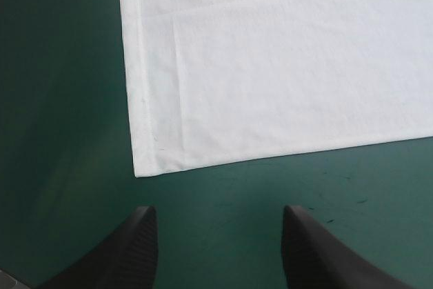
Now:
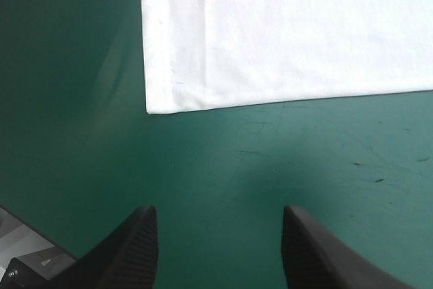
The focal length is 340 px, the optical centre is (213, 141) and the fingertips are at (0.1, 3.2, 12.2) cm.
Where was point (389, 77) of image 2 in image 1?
[329, 137]
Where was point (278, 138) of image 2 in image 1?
[246, 191]
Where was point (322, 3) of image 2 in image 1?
[271, 81]
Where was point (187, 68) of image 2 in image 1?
[167, 137]
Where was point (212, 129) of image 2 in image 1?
[190, 187]
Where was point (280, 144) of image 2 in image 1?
[248, 196]
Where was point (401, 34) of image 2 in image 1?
[335, 103]
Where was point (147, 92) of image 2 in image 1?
[134, 159]
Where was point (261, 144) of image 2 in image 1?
[233, 197]
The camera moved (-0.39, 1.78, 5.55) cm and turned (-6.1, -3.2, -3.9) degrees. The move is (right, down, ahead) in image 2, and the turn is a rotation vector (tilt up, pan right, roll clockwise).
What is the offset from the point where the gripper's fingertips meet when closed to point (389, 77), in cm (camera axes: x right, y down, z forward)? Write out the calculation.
In image 1: (329, 137)
Lens distortion: small
Corrected for the turn = (329, 137) rotated by (6.1, 3.2, 3.9) degrees = (353, 109)
Shift in x = 353 - 389 = -36 px
Pixels from centre = 353 - 213 = 140 px
Depth = (focal length * move right - pixels from centre * move ahead) / shift = (340 * (-0.39) - 140 * 5.55) / (-36) = (-132.6 - 777) / (-36) = -909.6 / (-36) = 25.3 cm
Right of the camera = (x - centre x) * depth / focal length = (389 - 213) * 25.3 / 340 = 13.1 cm
Down from the camera = (y - centre y) * depth / focal length = (77 - 141) * 25.3 / 340 = -4.8 cm
From the fingertips = (right, down, depth) - fingertips = (13.1, -4.8, 25.3) - (0.1, 3.2, 12.2) = (13.0, -8.0, 13.1) cm
Would the fingertips close on that exact spot? no
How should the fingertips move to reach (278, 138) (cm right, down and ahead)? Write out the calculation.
In image 1: (246, 191)
Lens distortion: small
Corrected for the turn = (246, 191) rotated by (6.1, 3.2, 3.9) degrees = (263, 157)
Shift in y = 157 - 138 = 19 px
Pixels from centre = 157 - 141 = 16 px
Depth = (focal length * move down - pixels from centre * move ahead) / shift = (340 * 1.78 - 16 * 5.55) / 19 = (605.2 - 88.8) / 19 = 516.4 / 19 = 27.2 cm
Right of the camera = (x - centre x) * depth / focal length = (278 - 213) * 27.2 / 340 = 5.2 cm
Down from the camera = (y - centre y) * depth / focal length = (138 - 141) * 27.2 / 340 = -0.2 cm
From the fingertips = (right, down, depth) - fingertips = (5.2, -0.2, 27.2) - (0.1, 3.2, 12.2) = (5.1, -3.4, 15.0) cm
Would the fingertips close on that exact spot? no
